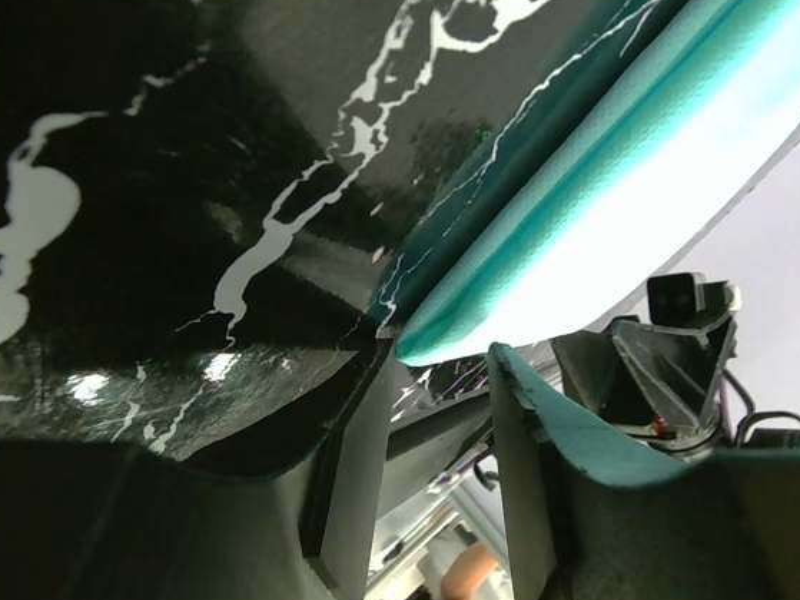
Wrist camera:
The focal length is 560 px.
Question: How far across, left or right, is the teal cloth near (x=794, y=16) from the jaws?
Answer: right 8.1 centimeters

Question: Is the teal cloth near (x=794, y=16) beyond where the jaws end up after a 2.3 centimeters advance along their pointing direction? Return a boolean.
Answer: true

